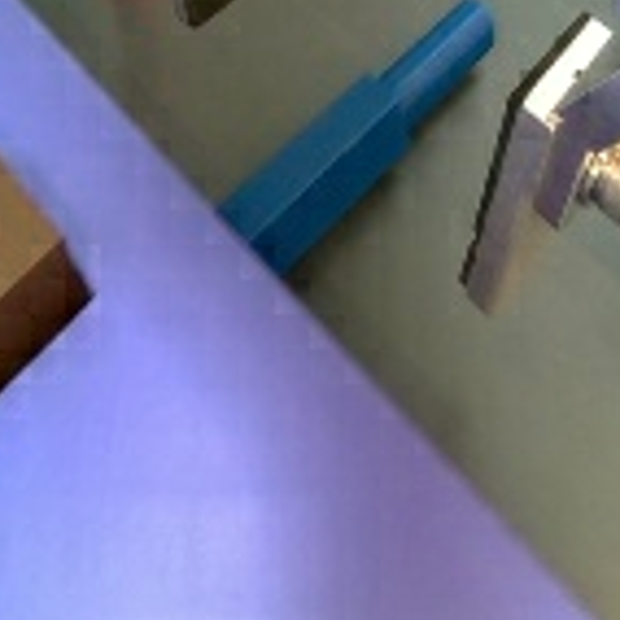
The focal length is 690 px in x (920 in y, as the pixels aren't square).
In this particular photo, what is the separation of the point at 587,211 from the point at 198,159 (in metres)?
0.11

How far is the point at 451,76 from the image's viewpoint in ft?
0.66

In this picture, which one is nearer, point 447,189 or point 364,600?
point 364,600

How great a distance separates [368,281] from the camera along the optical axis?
0.603 ft

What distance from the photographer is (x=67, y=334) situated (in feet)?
0.37

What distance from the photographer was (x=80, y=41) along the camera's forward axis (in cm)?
22.0

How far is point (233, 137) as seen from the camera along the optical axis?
0.669 ft

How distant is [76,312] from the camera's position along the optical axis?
12.0cm

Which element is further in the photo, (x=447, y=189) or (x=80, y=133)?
(x=447, y=189)

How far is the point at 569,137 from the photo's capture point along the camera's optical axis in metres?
0.11

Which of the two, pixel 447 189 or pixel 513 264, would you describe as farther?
pixel 447 189

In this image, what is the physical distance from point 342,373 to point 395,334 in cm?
6.8

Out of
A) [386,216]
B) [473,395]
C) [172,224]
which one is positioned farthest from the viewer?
[386,216]

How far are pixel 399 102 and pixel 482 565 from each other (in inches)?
4.30

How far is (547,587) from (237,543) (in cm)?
4.4

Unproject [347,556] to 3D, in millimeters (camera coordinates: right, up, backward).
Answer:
(5, -26, -100)

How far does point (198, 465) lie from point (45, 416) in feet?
0.08

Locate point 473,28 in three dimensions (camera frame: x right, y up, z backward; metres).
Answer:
(0.049, 0.063, -0.202)

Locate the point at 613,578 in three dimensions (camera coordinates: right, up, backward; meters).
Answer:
(0.066, -0.044, -0.153)

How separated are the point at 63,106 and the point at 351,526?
0.08m

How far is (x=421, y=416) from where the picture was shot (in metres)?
0.17

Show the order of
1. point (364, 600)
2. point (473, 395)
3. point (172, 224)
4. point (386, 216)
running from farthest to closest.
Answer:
1. point (386, 216)
2. point (473, 395)
3. point (172, 224)
4. point (364, 600)

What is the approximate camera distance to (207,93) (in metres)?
0.21
